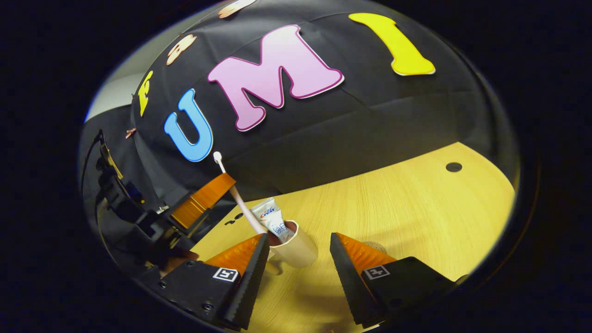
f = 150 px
Question: distance camera the pale wooden desktop @ [393, 208]
Reply in plain English.
Answer: The pale wooden desktop @ [393, 208] lies at roughly 265 millimeters from the camera.

Question: Depth estimate for pixel [310, 244], please. Reply in plain English.
Answer: Seen from the camera, pixel [310, 244] lies at a depth of 254 millimeters.

Question: Tell which is farther away: pixel [188, 158] or pixel [337, 222]. Reply in plain English.
Answer: Of pixel [188, 158] and pixel [337, 222], the camera is farther from pixel [188, 158].

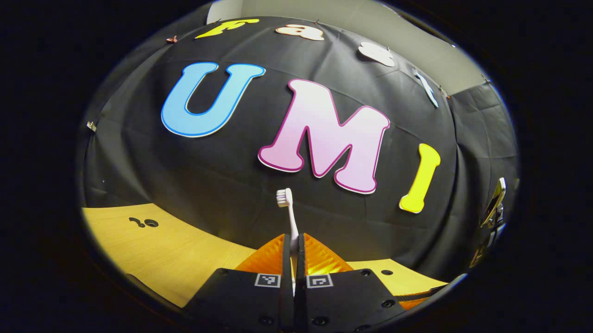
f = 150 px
Question: distance camera the black cloth wall @ [259, 203]
Reply in plain English.
Answer: The black cloth wall @ [259, 203] lies at roughly 387 millimeters from the camera.

Question: Depth estimate for pixel [318, 119], please. Reply in plain English.
Answer: Seen from the camera, pixel [318, 119] lies at a depth of 375 millimeters.

Question: Tell which is farther away: pixel [278, 114] or pixel [388, 191]. Reply in plain English.
Answer: Of pixel [278, 114] and pixel [388, 191], the camera is farther from pixel [388, 191].

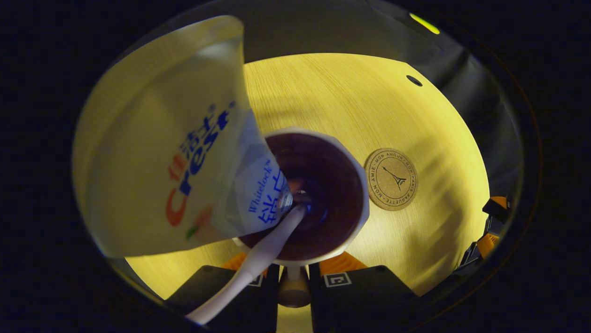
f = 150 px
Question: distance camera the cup @ [357, 194]
Reply in plain English.
Answer: The cup @ [357, 194] lies at roughly 83 millimeters from the camera.

Question: Depth estimate for pixel [343, 123], please. Reply in plain English.
Answer: Seen from the camera, pixel [343, 123] lies at a depth of 200 millimeters.

Question: Tell which is farther away: the desk @ [334, 94] or the coaster @ [391, 179]. Reply in plain English.
Answer: Of the desk @ [334, 94] and the coaster @ [391, 179], the camera is farther from the desk.

